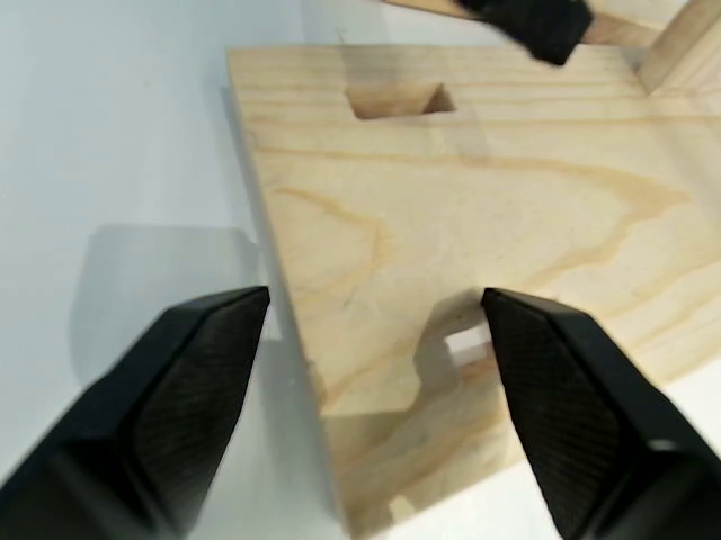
Query: I need to know which of point (268, 507) and point (550, 163) is farther from the camera.
Result: Point (550, 163)
Query: distance camera the seat board at pixel (451, 203)
Result: 4.4 inches
Query: Check: point (468, 230) nearer than 2 inches to camera?
Result: No
Query: What distance separates point (684, 296) from the camera?
Result: 4.5 inches
